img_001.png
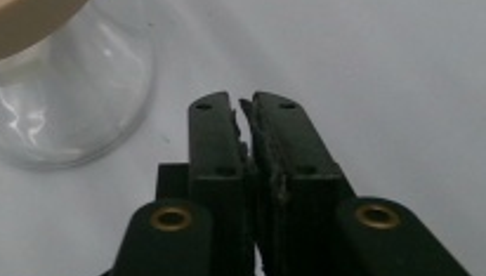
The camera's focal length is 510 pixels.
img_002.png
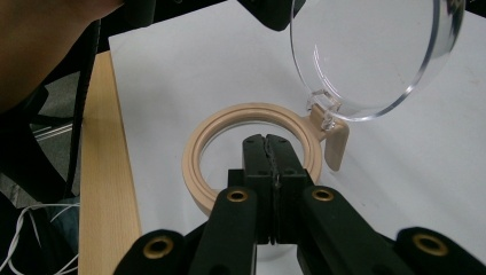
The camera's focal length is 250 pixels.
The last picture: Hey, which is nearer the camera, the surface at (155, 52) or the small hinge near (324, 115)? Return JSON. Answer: {"estimate": "small hinge near (324, 115)"}
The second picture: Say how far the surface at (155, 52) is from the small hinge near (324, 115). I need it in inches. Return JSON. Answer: {"estimate_in": 13.0}
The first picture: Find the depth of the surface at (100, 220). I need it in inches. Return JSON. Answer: {"estimate_in": 7.2}
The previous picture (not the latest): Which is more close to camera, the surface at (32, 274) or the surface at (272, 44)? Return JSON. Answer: {"estimate": "surface at (32, 274)"}
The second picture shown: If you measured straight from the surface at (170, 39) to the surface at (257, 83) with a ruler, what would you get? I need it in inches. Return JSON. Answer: {"estimate_in": 7.3}
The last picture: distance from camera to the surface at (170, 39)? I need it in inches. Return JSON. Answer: {"estimate_in": 16.0}
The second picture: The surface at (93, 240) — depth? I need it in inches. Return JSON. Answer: {"estimate_in": 8.7}
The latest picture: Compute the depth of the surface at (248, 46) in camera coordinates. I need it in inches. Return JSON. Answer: {"estimate_in": 14.6}
